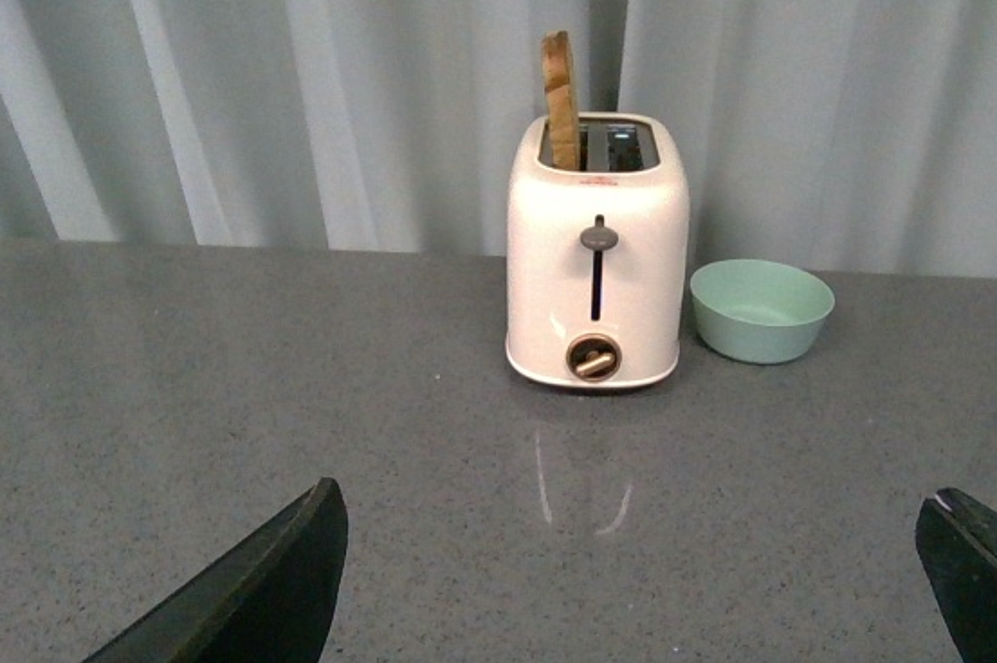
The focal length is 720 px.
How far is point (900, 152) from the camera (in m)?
0.687
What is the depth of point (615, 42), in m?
0.651
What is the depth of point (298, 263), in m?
0.765
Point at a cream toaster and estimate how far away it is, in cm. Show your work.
Pixel: (595, 231)
Endpoints: (507, 251), (686, 251)
Size in pixels = 686 − 507 = 179 px
Actual size ≈ 12.3 cm
Depth = focal length × actual size / size in pixels = 720 × 12.3 / 179 = 49.5 cm
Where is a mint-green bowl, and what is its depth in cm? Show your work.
Pixel: (761, 307)
Endpoints: (695, 311), (830, 311)
Size in pixels = 830 − 695 = 135 px
Actual size ≈ 11.6 cm
Depth = focal length × actual size / size in pixels = 720 × 11.6 / 135 = 61.9 cm
